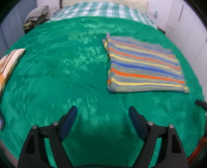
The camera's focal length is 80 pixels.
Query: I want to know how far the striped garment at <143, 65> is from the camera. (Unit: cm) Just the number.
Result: 21.6
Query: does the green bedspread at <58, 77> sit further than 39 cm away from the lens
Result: no
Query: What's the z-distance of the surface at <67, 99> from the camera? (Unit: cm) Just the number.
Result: 15.7
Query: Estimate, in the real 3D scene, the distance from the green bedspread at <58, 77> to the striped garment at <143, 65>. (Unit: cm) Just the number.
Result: 24.5
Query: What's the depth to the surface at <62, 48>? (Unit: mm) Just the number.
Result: 245
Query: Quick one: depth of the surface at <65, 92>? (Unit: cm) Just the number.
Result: 16.4
